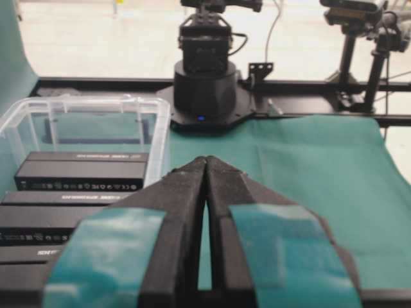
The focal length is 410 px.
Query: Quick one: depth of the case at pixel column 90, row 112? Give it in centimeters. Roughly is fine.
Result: 49
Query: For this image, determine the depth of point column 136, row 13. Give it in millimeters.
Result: 4017
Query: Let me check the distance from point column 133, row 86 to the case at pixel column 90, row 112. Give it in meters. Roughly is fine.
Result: 0.34
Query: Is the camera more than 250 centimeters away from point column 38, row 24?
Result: yep
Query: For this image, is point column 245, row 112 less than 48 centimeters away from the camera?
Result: nope
